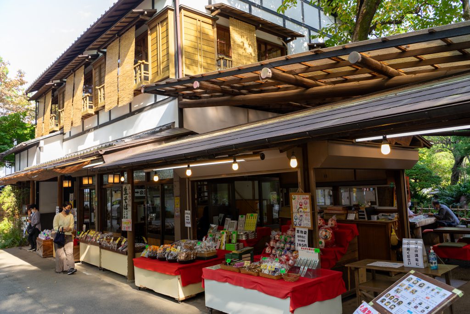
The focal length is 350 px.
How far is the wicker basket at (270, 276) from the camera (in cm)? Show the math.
Opposite edges: (259, 275), (282, 278)
Physical size ≈ 35.2 cm
Size in pixels = sqrt((282 - 259)^2 + (278 - 275)^2) = 23 px
Depth = focal length * physical size / size in pixels = 350 * 35.2 / 23 = 535.7 cm
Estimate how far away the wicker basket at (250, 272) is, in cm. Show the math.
Opposite edges: (240, 270), (259, 274)
Physical size ≈ 31.2 cm
Size in pixels = sqrt((259 - 240)^2 + (274 - 270)^2) = 19 px
Depth = focal length * physical size / size in pixels = 350 * 31.2 / 19 = 574.7 cm
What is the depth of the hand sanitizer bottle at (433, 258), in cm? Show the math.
Opposite edges: (432, 248), (434, 269)
Physical size ≈ 31.5 cm
Size in pixels = sqrt((434 - 432)^2 + (269 - 248)^2) = 21 px
Depth = focal length * physical size / size in pixels = 350 * 31.5 / 21 = 525.0 cm
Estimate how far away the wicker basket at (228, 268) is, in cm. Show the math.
Opposite edges: (220, 266), (240, 270)
Physical size ≈ 34.3 cm
Size in pixels = sqrt((240 - 220)^2 + (270 - 266)^2) = 20 px
Depth = focal length * physical size / size in pixels = 350 * 34.3 / 20 = 600.2 cm
